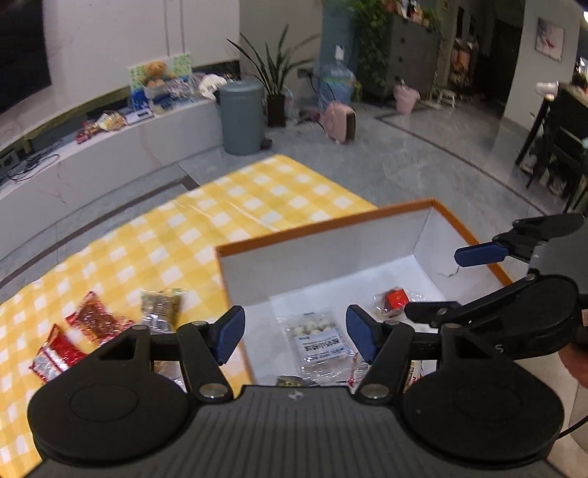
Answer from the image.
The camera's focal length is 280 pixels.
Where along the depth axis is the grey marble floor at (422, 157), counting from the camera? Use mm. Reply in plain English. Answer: Seen from the camera, the grey marble floor at (422, 157) lies at a depth of 1570 mm.
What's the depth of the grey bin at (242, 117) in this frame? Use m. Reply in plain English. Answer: The grey bin at (242, 117) sits 1.312 m from the camera.
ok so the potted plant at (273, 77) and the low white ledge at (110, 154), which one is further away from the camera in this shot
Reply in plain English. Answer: Of the two, the potted plant at (273, 77) and the low white ledge at (110, 154), the farther is the potted plant.
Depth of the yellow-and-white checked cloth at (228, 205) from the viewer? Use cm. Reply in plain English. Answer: The yellow-and-white checked cloth at (228, 205) sits 48.2 cm from the camera.
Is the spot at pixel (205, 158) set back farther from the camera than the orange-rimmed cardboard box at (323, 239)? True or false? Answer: True.
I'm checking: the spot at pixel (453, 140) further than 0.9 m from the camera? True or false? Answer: True.
